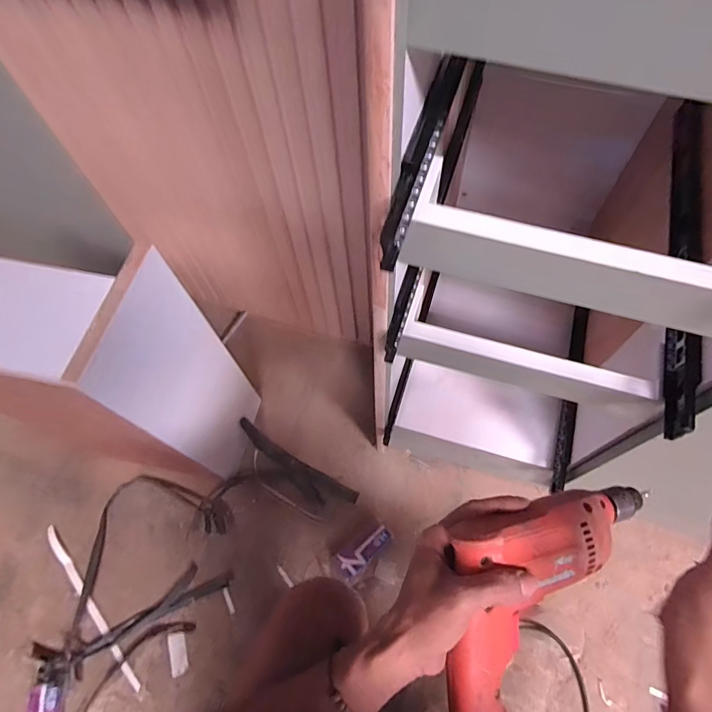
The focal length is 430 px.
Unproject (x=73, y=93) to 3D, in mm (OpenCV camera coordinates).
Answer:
(-346, -321, 590)

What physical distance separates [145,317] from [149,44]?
281 mm

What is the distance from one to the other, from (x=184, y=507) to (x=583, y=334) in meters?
0.796

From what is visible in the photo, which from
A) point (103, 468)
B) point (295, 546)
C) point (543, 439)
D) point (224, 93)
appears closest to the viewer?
point (224, 93)

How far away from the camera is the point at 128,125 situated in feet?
1.998

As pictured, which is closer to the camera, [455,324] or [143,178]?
[143,178]

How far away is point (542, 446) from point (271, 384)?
0.540m

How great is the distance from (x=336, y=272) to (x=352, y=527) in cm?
44.4

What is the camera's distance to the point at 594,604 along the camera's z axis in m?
0.685

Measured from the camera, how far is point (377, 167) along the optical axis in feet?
0.874

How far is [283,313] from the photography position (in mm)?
903

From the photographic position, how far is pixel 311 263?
74.9 centimetres

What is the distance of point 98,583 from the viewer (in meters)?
0.774

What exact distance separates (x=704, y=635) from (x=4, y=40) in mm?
858

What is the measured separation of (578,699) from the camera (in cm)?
63.9

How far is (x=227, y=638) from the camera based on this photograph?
2.366 feet

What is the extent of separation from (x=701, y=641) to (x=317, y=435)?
720 mm

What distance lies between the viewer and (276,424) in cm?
88.9

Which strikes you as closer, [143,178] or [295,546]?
[143,178]

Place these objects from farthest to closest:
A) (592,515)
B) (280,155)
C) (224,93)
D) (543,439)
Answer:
(543,439), (280,155), (224,93), (592,515)

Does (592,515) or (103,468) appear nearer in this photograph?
(592,515)

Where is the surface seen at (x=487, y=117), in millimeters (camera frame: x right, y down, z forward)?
(249, -443, 828)

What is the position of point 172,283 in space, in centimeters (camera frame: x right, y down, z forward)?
(-21.4, -8.2, 53.9)
